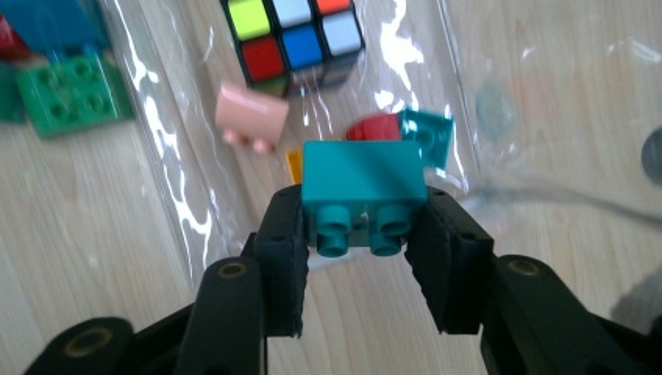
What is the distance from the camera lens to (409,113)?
0.195 m

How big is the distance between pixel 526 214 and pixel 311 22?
194mm

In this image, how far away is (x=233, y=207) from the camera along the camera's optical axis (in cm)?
20.4

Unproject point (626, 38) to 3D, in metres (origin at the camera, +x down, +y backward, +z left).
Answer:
(-0.106, -0.239, -0.210)

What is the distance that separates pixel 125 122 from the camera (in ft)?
0.627

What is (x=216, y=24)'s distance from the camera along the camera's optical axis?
19.5cm

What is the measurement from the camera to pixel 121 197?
0.635 ft

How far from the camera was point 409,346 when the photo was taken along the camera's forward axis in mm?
230

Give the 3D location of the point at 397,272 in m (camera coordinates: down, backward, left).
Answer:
(0.056, -0.225, -0.044)

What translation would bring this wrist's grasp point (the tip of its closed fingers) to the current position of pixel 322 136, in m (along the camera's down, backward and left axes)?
(-0.038, -0.097, 0.014)

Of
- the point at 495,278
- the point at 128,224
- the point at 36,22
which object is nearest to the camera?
the point at 495,278

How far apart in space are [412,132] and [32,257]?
0.741 ft

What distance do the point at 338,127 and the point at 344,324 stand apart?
127 millimetres

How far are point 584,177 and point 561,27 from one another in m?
0.106

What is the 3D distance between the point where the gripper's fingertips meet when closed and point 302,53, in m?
0.076

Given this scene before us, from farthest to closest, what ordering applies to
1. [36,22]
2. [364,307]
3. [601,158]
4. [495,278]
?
[601,158] > [364,307] > [36,22] > [495,278]

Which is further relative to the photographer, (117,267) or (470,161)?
(470,161)

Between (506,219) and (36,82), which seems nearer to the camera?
(36,82)

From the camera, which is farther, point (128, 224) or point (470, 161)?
point (470, 161)

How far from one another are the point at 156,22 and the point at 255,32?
0.084 meters

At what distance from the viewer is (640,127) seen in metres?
0.247

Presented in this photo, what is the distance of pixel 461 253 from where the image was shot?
0.066 meters

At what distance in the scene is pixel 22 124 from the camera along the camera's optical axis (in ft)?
0.599

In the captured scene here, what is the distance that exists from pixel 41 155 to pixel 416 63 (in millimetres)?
224

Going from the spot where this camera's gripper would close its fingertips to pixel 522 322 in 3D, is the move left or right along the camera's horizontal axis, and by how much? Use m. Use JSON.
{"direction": "right", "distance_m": 0.021}

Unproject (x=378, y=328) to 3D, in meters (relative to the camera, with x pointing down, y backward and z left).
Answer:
(0.094, -0.226, -0.032)

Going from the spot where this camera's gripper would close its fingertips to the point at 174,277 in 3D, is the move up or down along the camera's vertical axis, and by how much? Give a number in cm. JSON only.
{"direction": "down", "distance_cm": 4.7}
